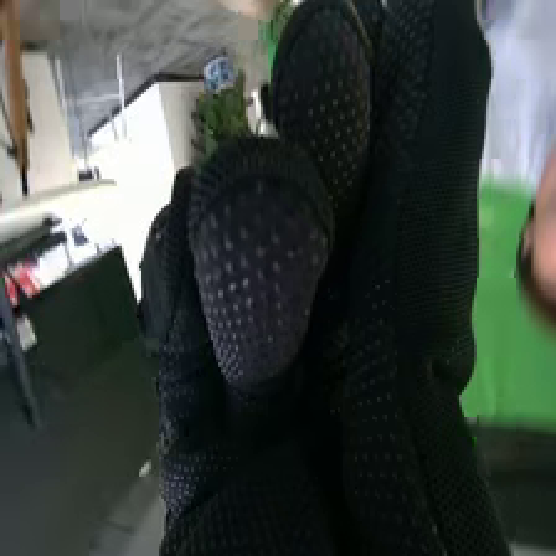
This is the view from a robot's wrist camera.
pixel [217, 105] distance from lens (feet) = 7
